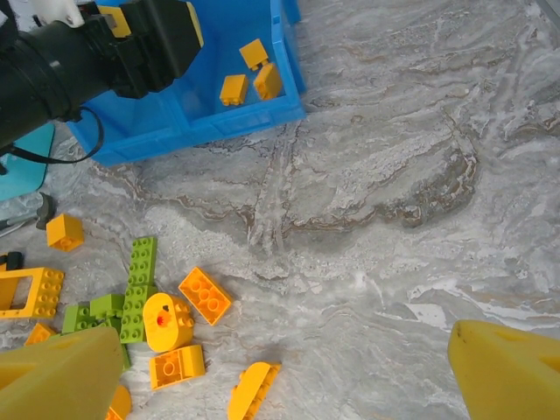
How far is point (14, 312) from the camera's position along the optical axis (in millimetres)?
440

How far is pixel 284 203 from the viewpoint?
15.99 inches

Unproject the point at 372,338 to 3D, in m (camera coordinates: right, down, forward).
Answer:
(0.086, 0.121, 0.323)

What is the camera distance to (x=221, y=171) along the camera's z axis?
1.491 feet

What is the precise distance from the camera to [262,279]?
381 millimetres

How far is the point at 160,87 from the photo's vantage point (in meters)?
0.280

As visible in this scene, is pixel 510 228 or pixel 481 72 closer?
pixel 510 228

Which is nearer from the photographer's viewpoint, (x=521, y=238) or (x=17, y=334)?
(x=521, y=238)

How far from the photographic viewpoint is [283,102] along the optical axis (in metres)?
0.389

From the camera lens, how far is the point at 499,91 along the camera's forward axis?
369 mm

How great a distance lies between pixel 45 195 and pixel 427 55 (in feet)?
1.935

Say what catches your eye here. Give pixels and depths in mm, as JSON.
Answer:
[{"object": "curved orange lego", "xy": [252, 392], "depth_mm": 310}]

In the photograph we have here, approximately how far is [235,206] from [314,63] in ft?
0.749

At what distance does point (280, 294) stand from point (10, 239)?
475mm

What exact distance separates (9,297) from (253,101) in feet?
1.480

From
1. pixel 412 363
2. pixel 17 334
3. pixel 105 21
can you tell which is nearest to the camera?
pixel 105 21

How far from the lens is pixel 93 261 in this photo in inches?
18.59

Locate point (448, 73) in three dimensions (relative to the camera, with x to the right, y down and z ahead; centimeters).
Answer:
(19.6, -16.1, 39.7)
